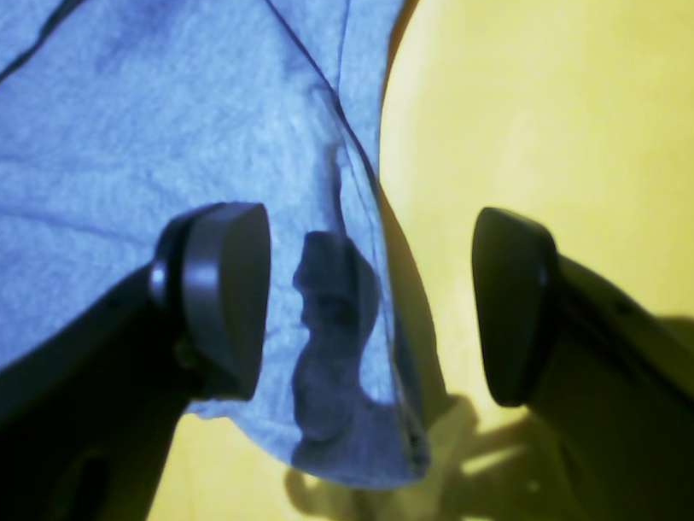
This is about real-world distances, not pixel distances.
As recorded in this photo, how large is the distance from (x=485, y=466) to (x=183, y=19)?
0.648 feet

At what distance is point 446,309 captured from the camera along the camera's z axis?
161 mm

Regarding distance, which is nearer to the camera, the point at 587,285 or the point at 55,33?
the point at 587,285

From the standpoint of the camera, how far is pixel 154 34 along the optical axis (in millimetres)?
185

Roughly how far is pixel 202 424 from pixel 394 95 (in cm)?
14.2

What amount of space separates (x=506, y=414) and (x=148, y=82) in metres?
0.182

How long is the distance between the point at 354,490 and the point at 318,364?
1.83 inches

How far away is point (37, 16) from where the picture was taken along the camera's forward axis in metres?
0.193

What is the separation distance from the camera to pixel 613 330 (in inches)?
2.66

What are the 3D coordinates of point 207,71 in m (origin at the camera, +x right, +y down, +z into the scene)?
(-0.053, -0.072, 0.180)

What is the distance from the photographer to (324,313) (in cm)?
16.4

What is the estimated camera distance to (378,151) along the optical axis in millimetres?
170

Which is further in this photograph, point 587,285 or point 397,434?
point 397,434

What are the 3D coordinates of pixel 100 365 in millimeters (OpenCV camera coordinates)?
(-35, 15, 67)

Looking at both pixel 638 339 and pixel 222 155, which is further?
pixel 222 155

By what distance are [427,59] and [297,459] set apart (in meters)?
0.149

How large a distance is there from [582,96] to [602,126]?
0.013m

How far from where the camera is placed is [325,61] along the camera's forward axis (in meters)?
0.172

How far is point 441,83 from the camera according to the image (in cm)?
16.7

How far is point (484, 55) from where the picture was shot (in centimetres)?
16.4

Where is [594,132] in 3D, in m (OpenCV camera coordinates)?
(0.083, -0.043, 0.154)
